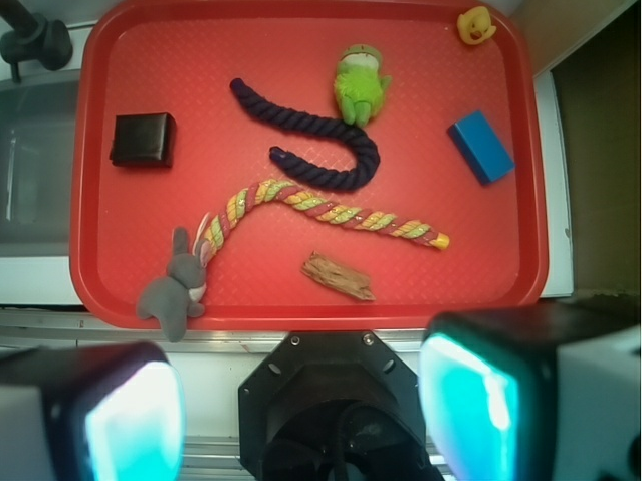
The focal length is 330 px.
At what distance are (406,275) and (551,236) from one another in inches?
5.70

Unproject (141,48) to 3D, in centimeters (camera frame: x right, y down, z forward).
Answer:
(-16.2, -17.5, 28.1)

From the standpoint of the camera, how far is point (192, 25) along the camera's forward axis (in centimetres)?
28.7

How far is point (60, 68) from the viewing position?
277 mm

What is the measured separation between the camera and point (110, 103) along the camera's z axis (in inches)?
10.88

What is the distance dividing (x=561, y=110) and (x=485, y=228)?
0.145 meters

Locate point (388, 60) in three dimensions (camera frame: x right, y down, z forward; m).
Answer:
(0.061, -0.163, 0.299)

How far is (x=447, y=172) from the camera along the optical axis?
297mm

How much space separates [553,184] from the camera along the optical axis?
0.308 m

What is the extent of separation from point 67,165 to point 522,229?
410 millimetres

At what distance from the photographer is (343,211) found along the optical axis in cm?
27.5

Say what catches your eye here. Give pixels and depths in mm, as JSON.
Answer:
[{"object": "tray", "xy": [179, 60], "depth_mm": 283}, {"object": "blue block", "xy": [479, 147], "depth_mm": 288}]

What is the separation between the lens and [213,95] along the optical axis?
28.4 cm

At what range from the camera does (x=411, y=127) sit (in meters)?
0.297
